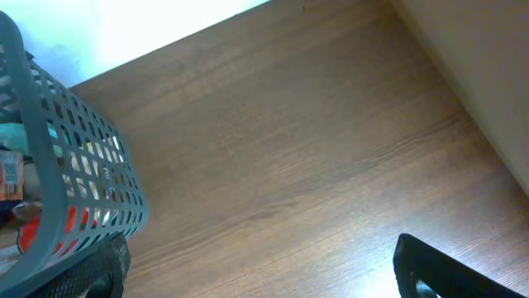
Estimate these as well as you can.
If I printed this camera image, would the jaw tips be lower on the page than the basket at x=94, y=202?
Yes.

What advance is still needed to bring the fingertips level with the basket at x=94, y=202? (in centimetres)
That'd be 16.6 centimetres.

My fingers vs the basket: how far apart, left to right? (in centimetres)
That's 18.3 centimetres left.

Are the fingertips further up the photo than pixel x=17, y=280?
Yes.

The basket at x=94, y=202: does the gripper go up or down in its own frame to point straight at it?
It's down.

